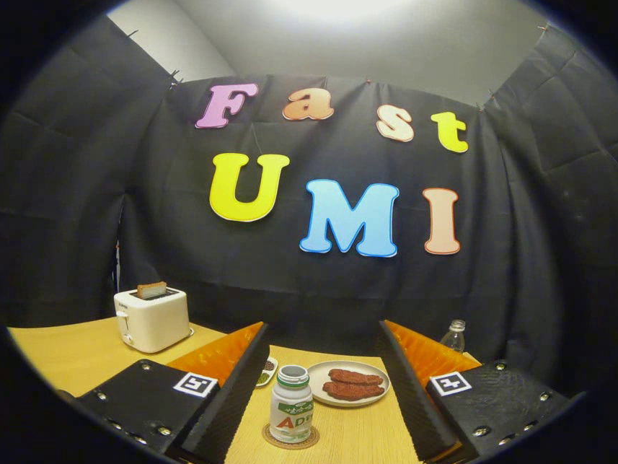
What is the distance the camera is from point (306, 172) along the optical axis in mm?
811

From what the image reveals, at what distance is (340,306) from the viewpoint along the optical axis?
74.3cm

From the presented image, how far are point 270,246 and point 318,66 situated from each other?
1.282m

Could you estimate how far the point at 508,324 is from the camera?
60.4 centimetres

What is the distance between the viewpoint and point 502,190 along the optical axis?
69.9 cm

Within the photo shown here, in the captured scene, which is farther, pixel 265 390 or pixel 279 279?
pixel 279 279

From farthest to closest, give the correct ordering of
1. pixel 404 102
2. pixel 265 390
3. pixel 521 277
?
pixel 404 102
pixel 521 277
pixel 265 390

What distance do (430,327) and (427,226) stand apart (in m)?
0.421

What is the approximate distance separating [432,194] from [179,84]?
1483 mm

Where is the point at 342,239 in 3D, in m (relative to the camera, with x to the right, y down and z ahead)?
(0.108, 0.030, 0.768)

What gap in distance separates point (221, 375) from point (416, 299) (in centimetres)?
78.6

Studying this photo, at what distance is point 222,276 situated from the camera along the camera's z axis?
2.582 ft

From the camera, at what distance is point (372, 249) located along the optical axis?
756mm

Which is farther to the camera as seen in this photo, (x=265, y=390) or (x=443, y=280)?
(x=443, y=280)

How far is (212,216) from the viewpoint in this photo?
81.9 centimetres

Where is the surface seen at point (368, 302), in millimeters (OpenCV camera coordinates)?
(196, 270, 737)

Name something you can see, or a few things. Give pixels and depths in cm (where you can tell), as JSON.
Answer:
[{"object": "coaster", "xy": [306, 442]}, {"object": "clear plastic bottle", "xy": [453, 336]}, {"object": "small dish", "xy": [267, 372]}, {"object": "white toaster", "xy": [151, 318], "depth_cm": 44.0}, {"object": "wooden table", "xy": [76, 357]}, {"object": "pale plate", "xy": [347, 383], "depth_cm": 41.5}]

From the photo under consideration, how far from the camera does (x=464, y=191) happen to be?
2.482ft
